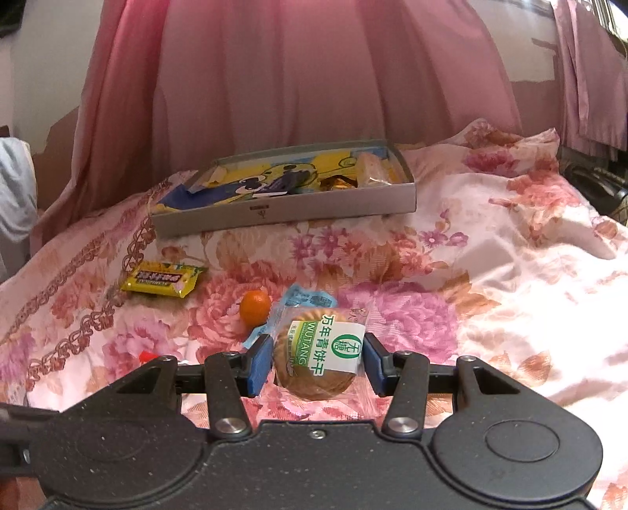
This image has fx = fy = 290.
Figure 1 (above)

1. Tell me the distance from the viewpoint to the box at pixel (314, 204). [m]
0.33
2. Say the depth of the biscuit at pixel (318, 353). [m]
0.13
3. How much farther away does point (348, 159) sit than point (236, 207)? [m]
0.17
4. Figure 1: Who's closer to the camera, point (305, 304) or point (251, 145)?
point (305, 304)
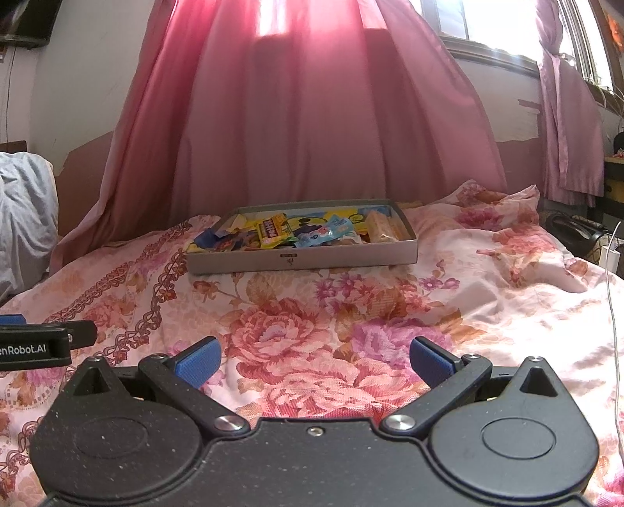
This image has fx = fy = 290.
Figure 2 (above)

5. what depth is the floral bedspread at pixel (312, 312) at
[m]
0.39
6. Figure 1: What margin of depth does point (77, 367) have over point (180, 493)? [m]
0.19
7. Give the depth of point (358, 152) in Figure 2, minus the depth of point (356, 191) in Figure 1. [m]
0.40
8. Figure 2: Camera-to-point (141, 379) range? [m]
0.08
